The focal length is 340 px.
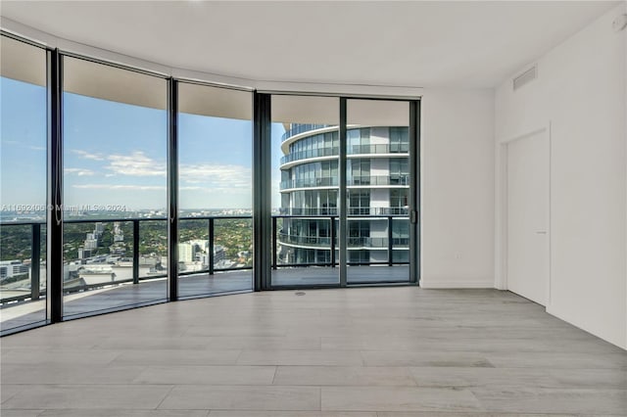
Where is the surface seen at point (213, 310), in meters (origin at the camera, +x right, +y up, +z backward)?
(-1.10, -1.12, -3.77)

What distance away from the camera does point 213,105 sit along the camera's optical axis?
4523mm

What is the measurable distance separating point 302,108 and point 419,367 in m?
3.70

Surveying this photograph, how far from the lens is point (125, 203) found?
3990 mm

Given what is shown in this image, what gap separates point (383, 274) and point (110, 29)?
4731mm

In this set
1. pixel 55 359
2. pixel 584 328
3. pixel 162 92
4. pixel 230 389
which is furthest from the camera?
pixel 162 92

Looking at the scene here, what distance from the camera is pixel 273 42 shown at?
11.3 ft

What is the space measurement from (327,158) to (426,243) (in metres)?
1.86

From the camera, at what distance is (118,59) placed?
372 centimetres

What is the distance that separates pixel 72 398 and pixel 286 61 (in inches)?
140

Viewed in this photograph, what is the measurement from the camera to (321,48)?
3561mm

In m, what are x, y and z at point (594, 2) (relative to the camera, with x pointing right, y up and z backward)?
(2.27, 1.67, -2.78)

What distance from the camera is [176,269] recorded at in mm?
4234

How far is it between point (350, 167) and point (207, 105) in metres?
2.11

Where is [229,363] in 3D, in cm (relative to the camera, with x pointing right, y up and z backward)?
(-60, -112, -247)

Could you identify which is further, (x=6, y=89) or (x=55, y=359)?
(x=6, y=89)

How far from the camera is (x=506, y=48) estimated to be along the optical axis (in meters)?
3.60

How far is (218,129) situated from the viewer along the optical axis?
14.9ft

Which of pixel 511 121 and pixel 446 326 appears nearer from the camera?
pixel 446 326

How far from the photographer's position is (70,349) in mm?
2730

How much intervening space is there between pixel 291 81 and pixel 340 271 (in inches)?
105

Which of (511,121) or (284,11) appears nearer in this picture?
(284,11)

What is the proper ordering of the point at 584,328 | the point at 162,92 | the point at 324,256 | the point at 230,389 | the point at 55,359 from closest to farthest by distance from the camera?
the point at 230,389 → the point at 55,359 → the point at 584,328 → the point at 162,92 → the point at 324,256
